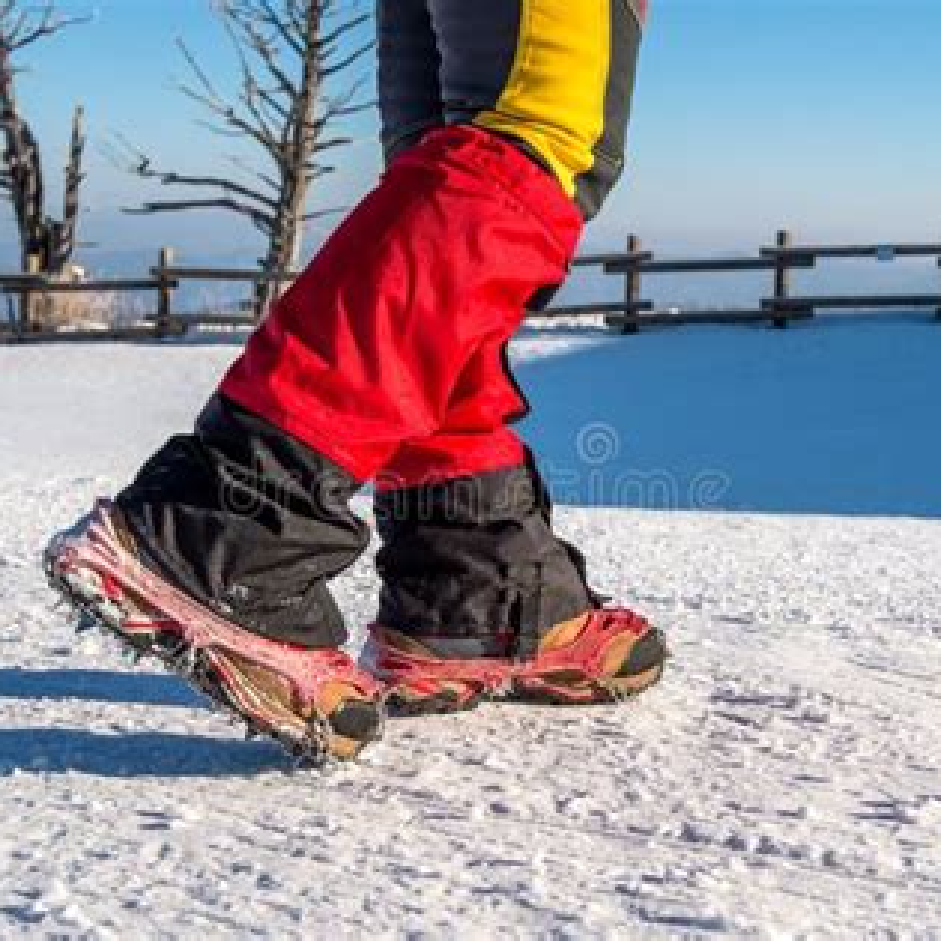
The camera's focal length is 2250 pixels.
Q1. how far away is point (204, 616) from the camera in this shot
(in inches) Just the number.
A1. 66.3

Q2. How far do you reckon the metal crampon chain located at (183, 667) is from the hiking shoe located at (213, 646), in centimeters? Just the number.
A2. 2.7

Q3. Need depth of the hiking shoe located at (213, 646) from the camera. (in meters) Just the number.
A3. 1.680

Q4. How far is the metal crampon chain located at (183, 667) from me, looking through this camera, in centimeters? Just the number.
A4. 167.0

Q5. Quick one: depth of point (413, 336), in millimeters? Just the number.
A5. 1718

